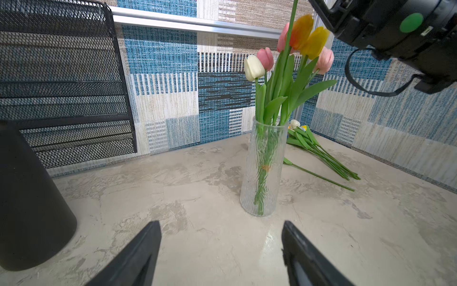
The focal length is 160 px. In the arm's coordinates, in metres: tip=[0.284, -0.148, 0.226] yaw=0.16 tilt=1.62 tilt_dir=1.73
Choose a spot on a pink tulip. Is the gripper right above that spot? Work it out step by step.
Pink tulip: pixel (264, 54)
Going straight down, the gripper lands: below the picture
Gap right in the picture: about 0.086 m
Gap up in the picture: about 0.268 m
Picture right, in the arm's axes = (cos(yaw), sin(yaw)) = (cos(0.16), sin(0.16)) = (0.987, 0.159)
Picture up, in the arm's axes = (-sin(yaw), cos(yaw)) = (-0.159, 0.987)
Move = gap right * picture right + gap up * picture up = 0.086 * (0.987, 0.159) + 0.268 * (-0.159, 0.987) = (0.042, 0.278) m
Goal = tip + move = (0.284, -0.148) + (0.042, 0.278) = (0.326, 0.130) m
Distance to move = sqrt(0.042^2 + 0.278^2) = 0.281 m
Lined up (within 0.02 m)? 0.281 >= 0.02, so no
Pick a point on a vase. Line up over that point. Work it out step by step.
Vase: pixel (269, 137)
Going straight down, the gripper lands: below the picture
Gap right in the picture: about 0.093 m
Gap up in the picture: about 0.198 m
Picture right, in the arm's axes = (cos(yaw), sin(yaw)) = (cos(0.16), sin(0.16)) = (0.987, 0.159)
Picture up, in the arm's axes = (-sin(yaw), cos(yaw)) = (-0.159, 0.987)
Move = gap right * picture right + gap up * picture up = 0.093 * (0.987, 0.159) + 0.198 * (-0.159, 0.987) = (0.060, 0.210) m
Goal = tip + move = (0.284, -0.148) + (0.060, 0.210) = (0.344, 0.062) m
Distance to move = sqrt(0.060^2 + 0.210^2) = 0.218 m
Lined up to begin with (within 0.02 m)? 0.218 >= 0.02, so no
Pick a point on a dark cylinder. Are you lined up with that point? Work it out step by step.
Dark cylinder: pixel (37, 217)
Going straight down, the gripper lands: below the picture
Gap right in the picture: about -0.279 m
Gap up in the picture: about 0.120 m
Picture right, in the arm's axes = (cos(yaw), sin(yaw)) = (cos(0.16), sin(0.16)) = (0.987, 0.159)
Picture up, in the arm's axes = (-sin(yaw), cos(yaw)) = (-0.159, 0.987)
Move = gap right * picture right + gap up * picture up = -0.279 * (0.987, 0.159) + 0.120 * (-0.159, 0.987) = (-0.294, 0.074) m
Goal = tip + move = (0.284, -0.148) + (-0.294, 0.074) = (-0.010, -0.074) m
Distance to move = sqrt((-0.294)^2 + 0.074^2) = 0.303 m
Lined up (within 0.02 m)? 0.303 >= 0.02, so no
